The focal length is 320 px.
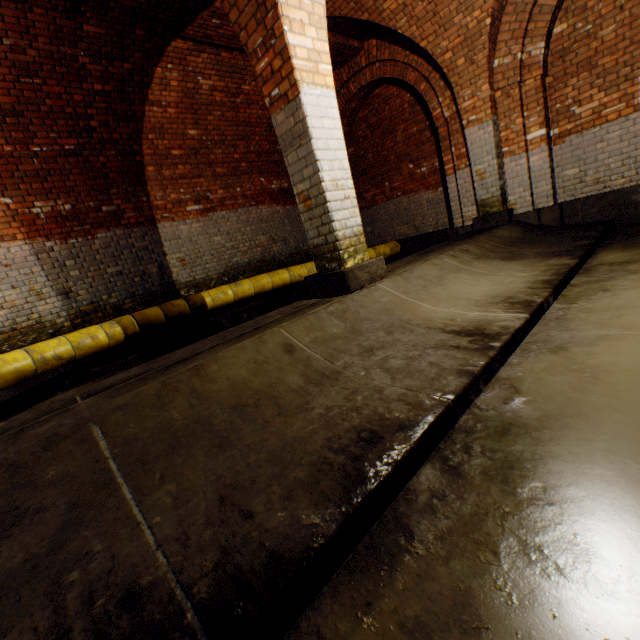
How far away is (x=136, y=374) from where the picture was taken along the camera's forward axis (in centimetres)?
224

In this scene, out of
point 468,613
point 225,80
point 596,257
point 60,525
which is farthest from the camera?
point 225,80

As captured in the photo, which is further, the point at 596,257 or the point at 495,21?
the point at 495,21

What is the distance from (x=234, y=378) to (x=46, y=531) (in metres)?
1.01

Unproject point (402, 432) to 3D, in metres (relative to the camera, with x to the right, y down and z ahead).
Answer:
(0.36, 0.49, 1.41)

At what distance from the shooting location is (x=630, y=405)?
138 cm

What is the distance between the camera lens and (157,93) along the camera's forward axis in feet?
19.3

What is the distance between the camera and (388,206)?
868cm

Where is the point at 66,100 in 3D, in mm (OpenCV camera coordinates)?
(-4066, -3521, 5133)

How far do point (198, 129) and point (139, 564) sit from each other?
7.74m

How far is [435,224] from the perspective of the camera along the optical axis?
26.0 feet

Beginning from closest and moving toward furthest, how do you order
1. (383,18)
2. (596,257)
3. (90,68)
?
1. (596,257)
2. (90,68)
3. (383,18)

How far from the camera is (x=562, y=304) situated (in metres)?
2.68

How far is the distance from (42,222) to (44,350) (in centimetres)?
253

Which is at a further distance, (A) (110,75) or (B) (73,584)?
(A) (110,75)

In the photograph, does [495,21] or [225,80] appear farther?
[225,80]

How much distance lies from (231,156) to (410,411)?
779 cm

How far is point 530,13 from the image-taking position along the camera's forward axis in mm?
5016

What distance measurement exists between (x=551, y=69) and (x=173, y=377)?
7399mm

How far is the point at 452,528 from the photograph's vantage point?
41.7 inches

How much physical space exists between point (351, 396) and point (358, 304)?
1.21m

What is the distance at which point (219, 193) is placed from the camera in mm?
7504

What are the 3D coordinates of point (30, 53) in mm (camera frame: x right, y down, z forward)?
(-4075, -3751, 4504)
